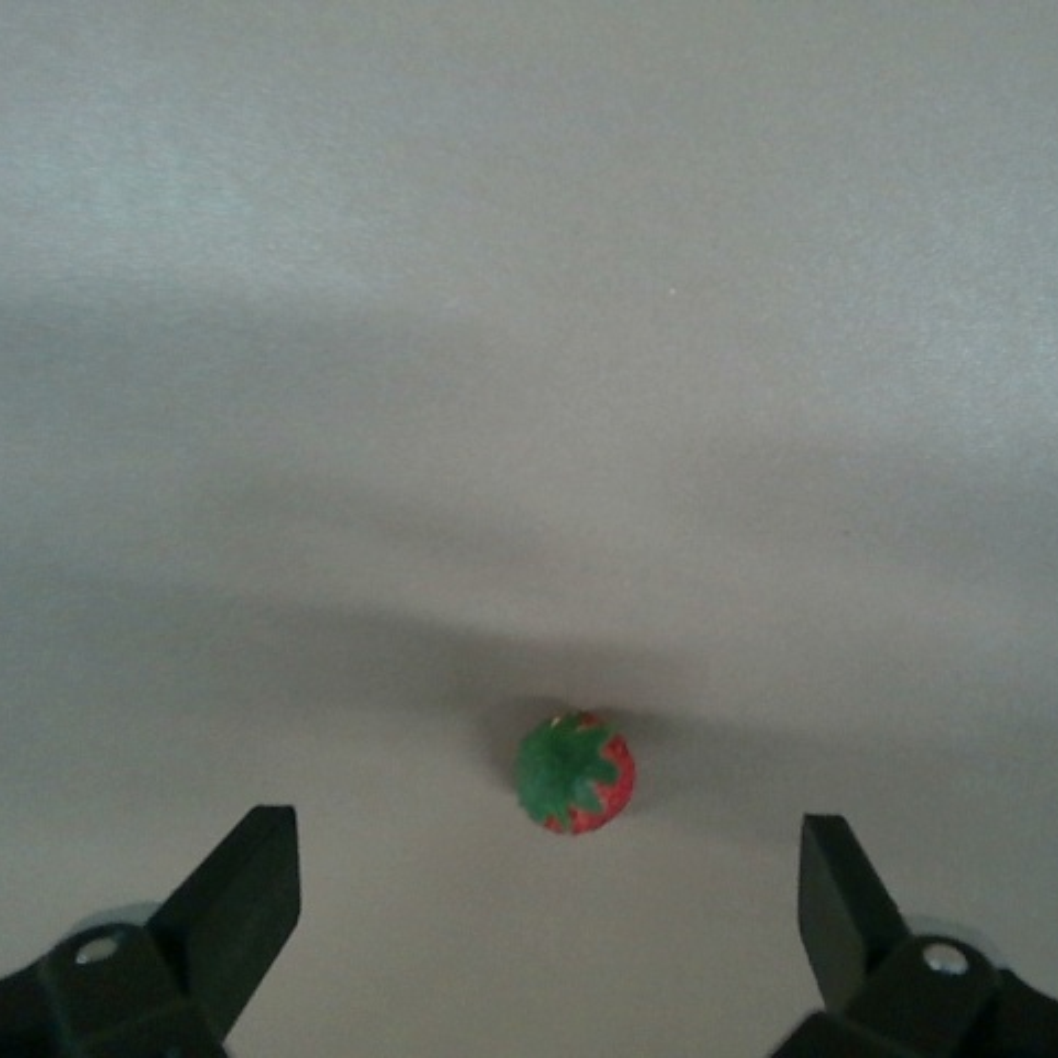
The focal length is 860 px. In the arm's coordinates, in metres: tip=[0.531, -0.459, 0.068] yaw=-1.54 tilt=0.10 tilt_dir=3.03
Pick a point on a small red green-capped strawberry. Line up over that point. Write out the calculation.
Small red green-capped strawberry: at (576, 770)
Spot straight below the gripper: (566, 746)
Offset right in the picture ~ 0.002 m
Offset up in the picture ~ -0.004 m
Picture right, in the arm's axes = (cos(yaw), sin(yaw)) = (cos(-1.54), sin(-1.54)) = (0.031, -1.000)
Picture up, in the arm's axes = (-sin(yaw), cos(yaw)) = (1.000, 0.031)
Move = offset right * picture right + offset up * picture up = 0.002 * (0.031, -1.000) + (-0.004) * (1.000, 0.031) = (-0.004, -0.002) m
Target = tip + move = (0.531, -0.459) + (-0.004, -0.002) = (0.527, -0.461) m
Distance to move = sqrt((-0.004)**2 + (-0.002)**2) = 0.004 m
Lined up already (within 0.02 m)? 0.004 < 0.02, so yes
